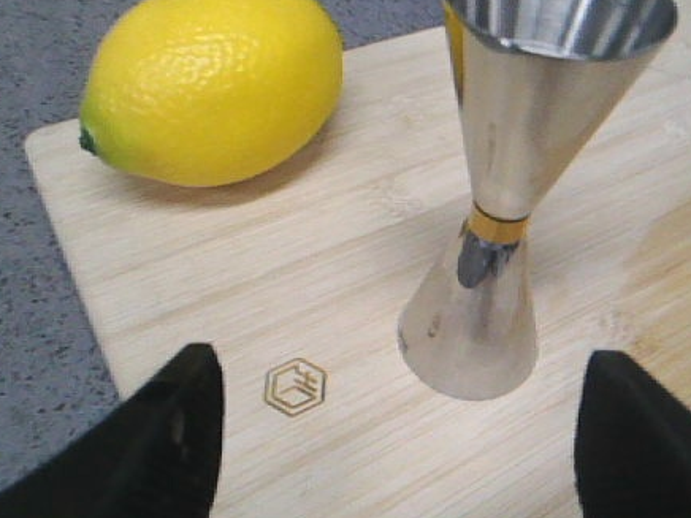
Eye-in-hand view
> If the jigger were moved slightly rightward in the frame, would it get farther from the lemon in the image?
yes
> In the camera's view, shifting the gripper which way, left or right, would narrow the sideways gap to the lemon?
left
